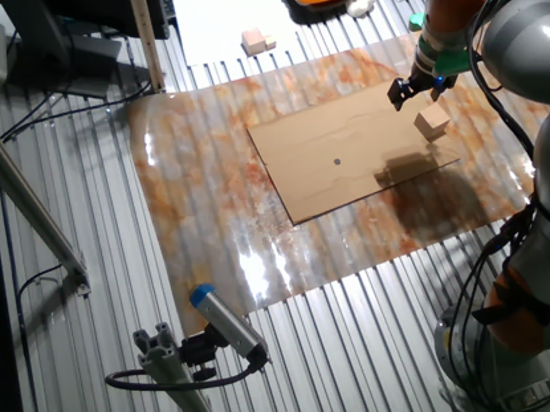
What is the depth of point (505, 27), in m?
0.870
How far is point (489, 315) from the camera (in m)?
0.983
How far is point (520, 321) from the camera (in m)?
0.941
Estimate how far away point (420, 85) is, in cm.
125.7
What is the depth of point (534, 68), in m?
0.835
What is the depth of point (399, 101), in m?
1.290
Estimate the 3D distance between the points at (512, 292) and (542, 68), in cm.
35.1
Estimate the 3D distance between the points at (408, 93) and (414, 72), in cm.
5.8
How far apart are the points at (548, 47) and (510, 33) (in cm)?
5.9
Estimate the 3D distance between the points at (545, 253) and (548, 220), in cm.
6.1
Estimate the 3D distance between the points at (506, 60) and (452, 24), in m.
0.200
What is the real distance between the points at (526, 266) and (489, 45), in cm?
34.1
